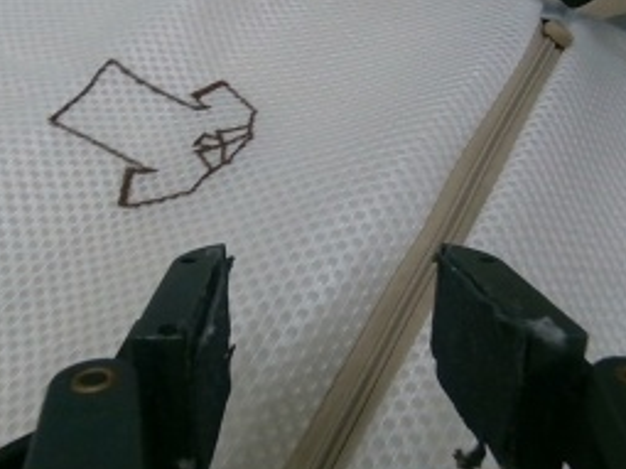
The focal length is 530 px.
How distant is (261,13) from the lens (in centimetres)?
22.8

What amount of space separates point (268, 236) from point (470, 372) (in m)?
0.09

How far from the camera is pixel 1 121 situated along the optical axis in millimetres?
175

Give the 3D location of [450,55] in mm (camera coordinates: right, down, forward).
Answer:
(56, -74, 223)

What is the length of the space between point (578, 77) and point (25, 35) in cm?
21.6

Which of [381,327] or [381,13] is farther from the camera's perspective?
[381,13]

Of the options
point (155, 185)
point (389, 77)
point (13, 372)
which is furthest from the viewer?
point (389, 77)

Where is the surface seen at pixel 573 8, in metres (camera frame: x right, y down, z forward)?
(0.105, -0.092, 0.222)

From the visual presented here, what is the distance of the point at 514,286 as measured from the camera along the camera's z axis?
85mm

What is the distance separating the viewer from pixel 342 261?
0.15 metres

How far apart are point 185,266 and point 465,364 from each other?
5.0 centimetres

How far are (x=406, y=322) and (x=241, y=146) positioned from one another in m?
0.08

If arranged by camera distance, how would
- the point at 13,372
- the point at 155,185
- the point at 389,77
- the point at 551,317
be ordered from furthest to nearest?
the point at 389,77 → the point at 155,185 → the point at 13,372 → the point at 551,317

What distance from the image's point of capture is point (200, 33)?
213 mm

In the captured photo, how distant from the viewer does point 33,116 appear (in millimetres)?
177

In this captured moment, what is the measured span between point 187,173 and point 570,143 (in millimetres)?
134

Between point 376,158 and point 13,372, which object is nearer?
point 13,372

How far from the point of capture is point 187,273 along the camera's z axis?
9.0cm

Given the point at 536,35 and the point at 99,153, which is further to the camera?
the point at 536,35

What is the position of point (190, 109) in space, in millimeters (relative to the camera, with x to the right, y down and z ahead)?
(-44, -45, 192)

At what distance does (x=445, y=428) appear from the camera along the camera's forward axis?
12.5cm

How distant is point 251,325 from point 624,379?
0.09m

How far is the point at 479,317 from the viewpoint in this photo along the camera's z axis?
0.08m
